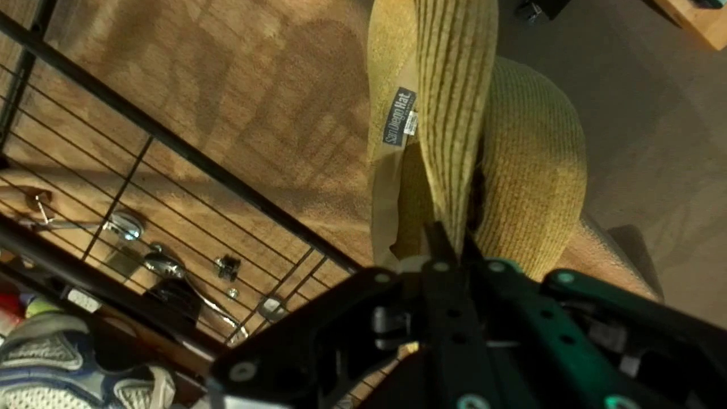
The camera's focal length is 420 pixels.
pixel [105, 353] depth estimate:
222mm.
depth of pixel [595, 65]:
1153mm.
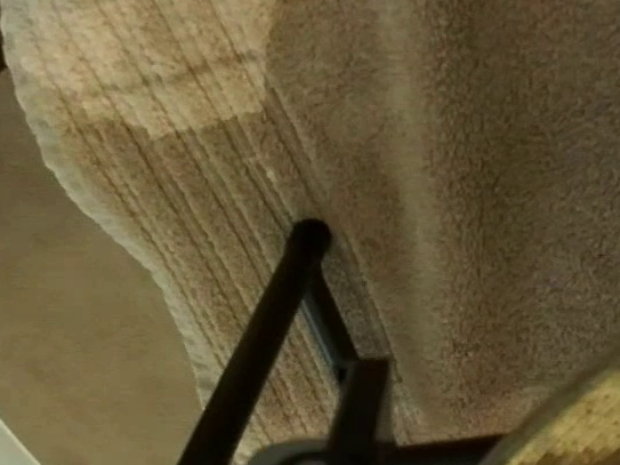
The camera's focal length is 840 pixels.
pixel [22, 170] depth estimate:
1401mm.
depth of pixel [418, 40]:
300mm.
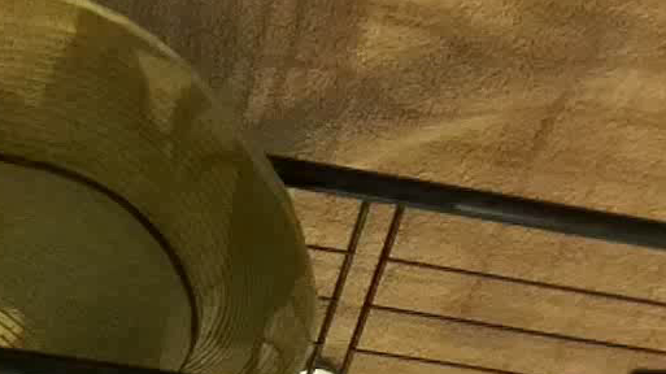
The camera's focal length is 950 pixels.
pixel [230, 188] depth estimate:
452mm.
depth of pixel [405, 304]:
678mm.
